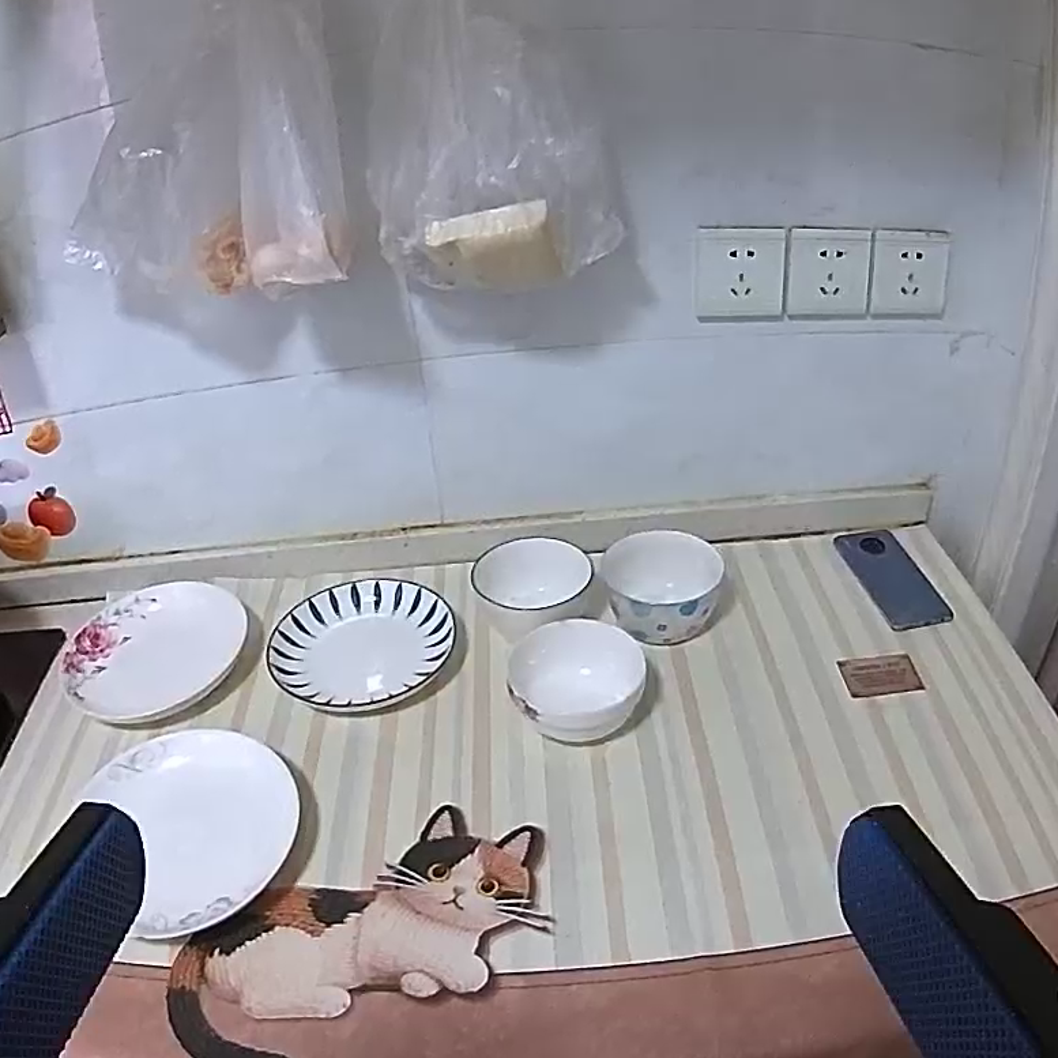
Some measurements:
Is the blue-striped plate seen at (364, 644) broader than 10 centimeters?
Yes
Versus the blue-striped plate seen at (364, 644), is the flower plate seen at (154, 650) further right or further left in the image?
left
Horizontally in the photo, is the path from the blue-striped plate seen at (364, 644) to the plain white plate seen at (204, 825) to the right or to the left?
left
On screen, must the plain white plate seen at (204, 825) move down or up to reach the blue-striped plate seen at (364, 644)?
up
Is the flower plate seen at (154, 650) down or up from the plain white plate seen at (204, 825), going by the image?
up
